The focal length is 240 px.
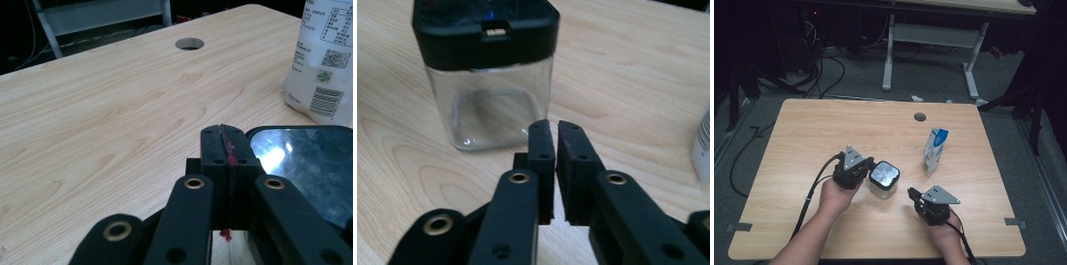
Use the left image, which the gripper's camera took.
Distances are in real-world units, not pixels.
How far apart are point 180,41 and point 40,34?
1.41 m

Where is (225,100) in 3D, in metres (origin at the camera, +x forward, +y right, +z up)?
(0.291, 0.061, 0.039)

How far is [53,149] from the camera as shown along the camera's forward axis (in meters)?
0.25

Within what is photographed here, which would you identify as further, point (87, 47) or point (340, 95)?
point (87, 47)

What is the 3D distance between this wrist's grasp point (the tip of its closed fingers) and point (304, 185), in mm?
40

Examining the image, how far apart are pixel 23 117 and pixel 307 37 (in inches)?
12.43

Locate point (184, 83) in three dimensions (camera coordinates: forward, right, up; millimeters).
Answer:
(323, 12, 66)

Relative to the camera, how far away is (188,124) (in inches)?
10.48

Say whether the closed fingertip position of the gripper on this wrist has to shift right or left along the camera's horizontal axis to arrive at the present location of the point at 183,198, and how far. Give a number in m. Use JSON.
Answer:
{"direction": "left", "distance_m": 0.017}

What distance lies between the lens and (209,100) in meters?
0.29

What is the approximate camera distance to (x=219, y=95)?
301 millimetres

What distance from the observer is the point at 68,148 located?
25.1 centimetres

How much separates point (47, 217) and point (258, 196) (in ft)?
0.62

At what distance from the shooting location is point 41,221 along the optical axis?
197 mm

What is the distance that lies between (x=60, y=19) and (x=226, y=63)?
1.35 meters

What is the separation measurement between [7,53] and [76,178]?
1.65 meters

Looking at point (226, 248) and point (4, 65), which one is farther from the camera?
point (4, 65)

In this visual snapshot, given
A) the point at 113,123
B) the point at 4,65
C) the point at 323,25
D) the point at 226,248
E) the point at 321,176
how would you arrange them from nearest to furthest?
1. the point at 321,176
2. the point at 226,248
3. the point at 323,25
4. the point at 113,123
5. the point at 4,65

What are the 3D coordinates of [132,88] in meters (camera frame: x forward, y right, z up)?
(0.320, -0.056, 0.057)

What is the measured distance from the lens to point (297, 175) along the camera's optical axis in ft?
0.30

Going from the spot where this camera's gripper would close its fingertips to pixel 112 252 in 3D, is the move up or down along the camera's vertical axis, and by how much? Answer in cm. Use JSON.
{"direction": "down", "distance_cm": 1.8}

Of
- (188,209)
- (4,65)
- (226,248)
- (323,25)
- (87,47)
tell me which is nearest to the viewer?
(188,209)

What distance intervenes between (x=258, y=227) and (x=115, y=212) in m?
0.15

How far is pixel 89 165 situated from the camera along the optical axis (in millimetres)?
233

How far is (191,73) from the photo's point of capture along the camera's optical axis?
340 millimetres

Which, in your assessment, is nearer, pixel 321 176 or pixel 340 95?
pixel 321 176

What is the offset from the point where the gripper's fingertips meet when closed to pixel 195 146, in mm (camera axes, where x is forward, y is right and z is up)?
(130, 1, -6)
